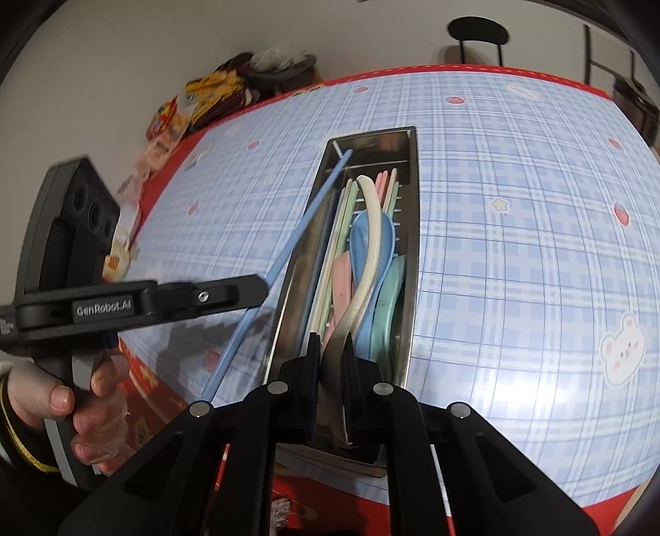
Compute the depth of the desk seen at x=515, y=247 in camera coordinates. No need to be exact. Answer: 16 centimetres
pixel x=239, y=109 further from lens than the pink spoon seen at x=342, y=280
Answer yes or no. Answer: Yes
Hey, which is nearer the camera, pixel x=427, y=349 or pixel x=192, y=364? Answer: Pixel x=427, y=349
Distance between the mint-green spoon seen at x=390, y=300 and the pink spoon seen at x=342, y=280 please
No need to be exact. Answer: 4 centimetres
